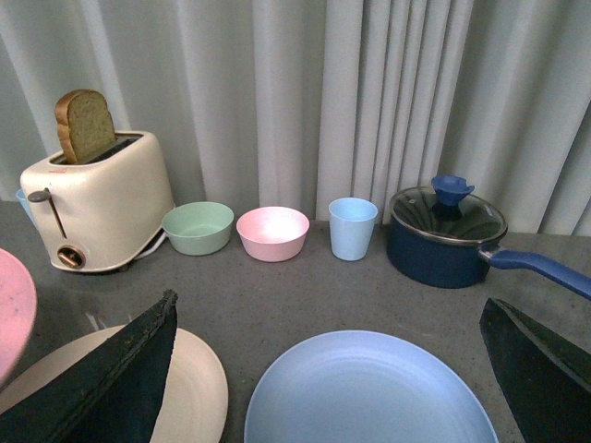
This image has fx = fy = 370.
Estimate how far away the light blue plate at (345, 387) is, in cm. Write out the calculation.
Actual size ≈ 20.7 cm
Edge pixels: (257, 386), (466, 386)
Size in the image = 466 - 257 = 209 px
Depth = focal length × actual size / size in the image = 370 × 20.7 / 209 = 36.6 cm
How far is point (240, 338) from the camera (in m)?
0.446
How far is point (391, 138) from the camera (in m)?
0.587
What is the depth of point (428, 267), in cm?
51.8
